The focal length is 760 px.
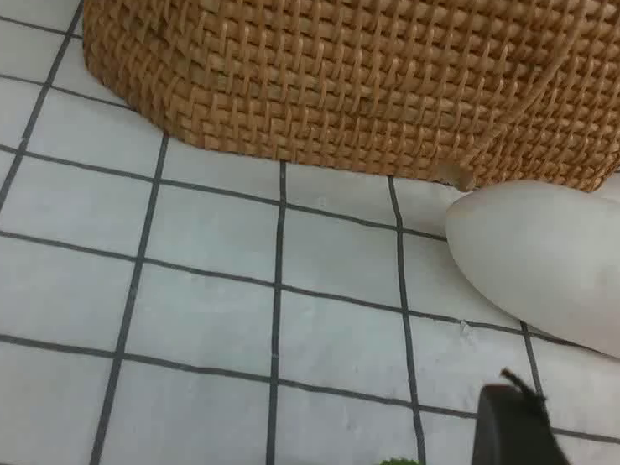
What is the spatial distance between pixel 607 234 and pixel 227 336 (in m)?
0.131

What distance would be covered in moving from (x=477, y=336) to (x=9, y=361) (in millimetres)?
157

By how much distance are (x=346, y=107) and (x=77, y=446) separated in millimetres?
161

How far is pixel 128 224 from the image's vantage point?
260 millimetres

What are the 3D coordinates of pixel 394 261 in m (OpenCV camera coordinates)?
(0.032, 0.011, 0.288)

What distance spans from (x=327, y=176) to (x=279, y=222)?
0.126 ft

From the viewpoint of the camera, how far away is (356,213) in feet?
0.984

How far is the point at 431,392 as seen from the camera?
0.817ft

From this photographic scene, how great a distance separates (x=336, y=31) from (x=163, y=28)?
62mm

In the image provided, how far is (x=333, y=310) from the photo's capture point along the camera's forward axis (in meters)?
0.261

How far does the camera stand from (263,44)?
269 mm

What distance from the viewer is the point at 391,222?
11.94 inches

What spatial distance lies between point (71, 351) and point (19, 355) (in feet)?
0.046

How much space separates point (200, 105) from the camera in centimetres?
28.6

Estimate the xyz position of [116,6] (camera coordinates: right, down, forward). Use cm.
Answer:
(-7.2, -8.4, 28.5)

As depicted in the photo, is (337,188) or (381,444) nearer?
(381,444)

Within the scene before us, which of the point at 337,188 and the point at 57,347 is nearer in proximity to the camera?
the point at 57,347

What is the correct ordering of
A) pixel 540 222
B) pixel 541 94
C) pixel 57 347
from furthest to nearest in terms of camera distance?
1. pixel 541 94
2. pixel 540 222
3. pixel 57 347

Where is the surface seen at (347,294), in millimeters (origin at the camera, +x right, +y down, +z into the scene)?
(13, 22, 268)

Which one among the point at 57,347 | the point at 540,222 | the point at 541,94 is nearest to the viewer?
the point at 57,347

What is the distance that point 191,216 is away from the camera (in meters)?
0.272

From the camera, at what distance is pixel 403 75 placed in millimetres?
287

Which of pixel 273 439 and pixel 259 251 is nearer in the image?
pixel 273 439
